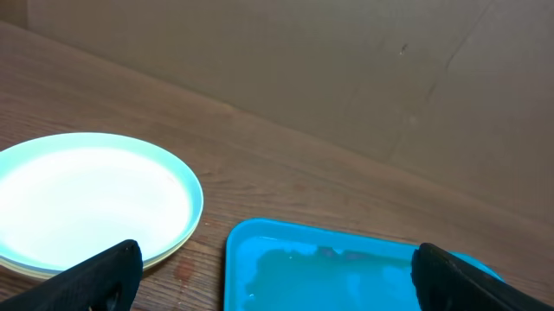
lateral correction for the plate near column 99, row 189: left
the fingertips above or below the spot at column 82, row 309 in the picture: above
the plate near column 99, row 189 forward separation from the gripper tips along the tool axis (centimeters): 17
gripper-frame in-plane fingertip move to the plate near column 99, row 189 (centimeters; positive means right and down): (-19, 9)
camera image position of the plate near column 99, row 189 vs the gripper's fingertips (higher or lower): higher
